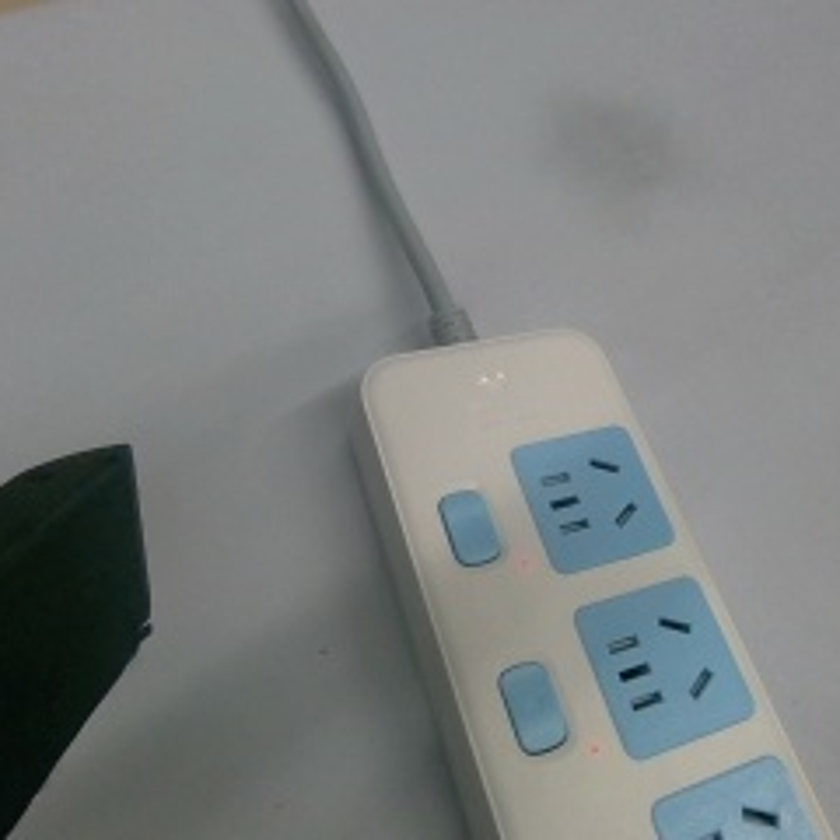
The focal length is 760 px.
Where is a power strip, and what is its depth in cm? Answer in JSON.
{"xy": [610, 733], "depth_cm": 16.1}
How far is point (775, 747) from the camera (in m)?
0.166
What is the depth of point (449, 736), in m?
0.166
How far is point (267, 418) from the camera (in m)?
0.212
